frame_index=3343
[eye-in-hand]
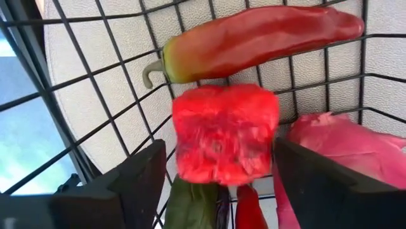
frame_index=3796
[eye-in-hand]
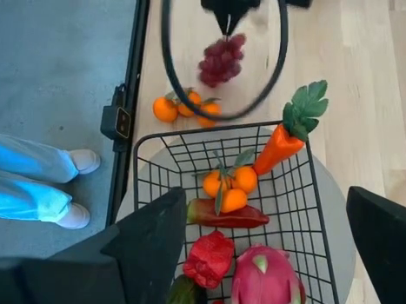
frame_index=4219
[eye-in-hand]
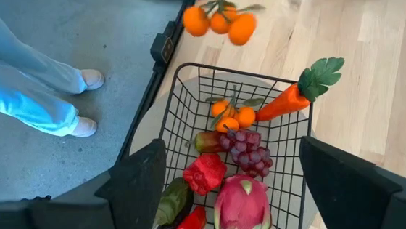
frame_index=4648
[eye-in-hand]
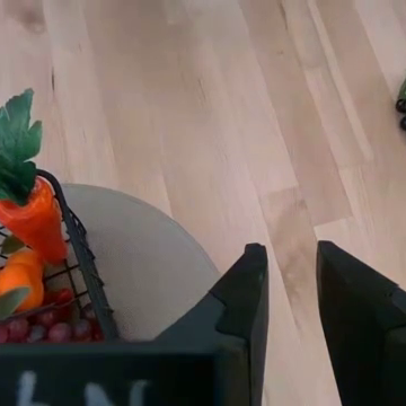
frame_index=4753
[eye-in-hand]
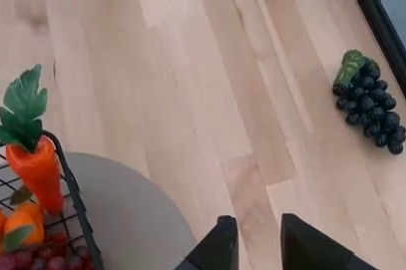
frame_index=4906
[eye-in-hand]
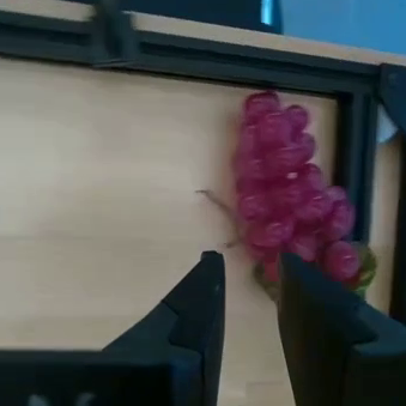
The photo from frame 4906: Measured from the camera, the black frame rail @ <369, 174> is 25 centimetres away.
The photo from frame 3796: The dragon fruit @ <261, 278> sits 26 centimetres from the gripper's fingertips.
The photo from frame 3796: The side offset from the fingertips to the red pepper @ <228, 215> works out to 2 centimetres to the left.
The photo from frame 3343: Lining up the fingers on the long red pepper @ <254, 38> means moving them 2 centimetres to the right and 6 centimetres up.
